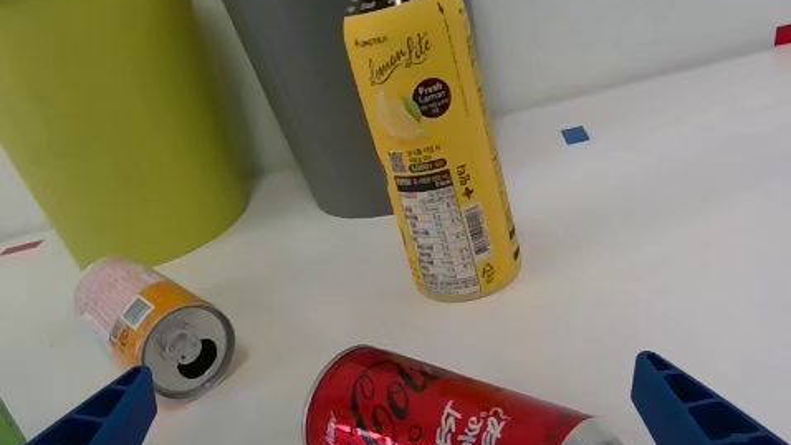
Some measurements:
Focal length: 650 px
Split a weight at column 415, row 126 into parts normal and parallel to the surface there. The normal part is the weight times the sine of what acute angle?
1°.
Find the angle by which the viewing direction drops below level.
24°.
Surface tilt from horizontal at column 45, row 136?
81°.
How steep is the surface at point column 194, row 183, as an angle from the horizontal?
87°.
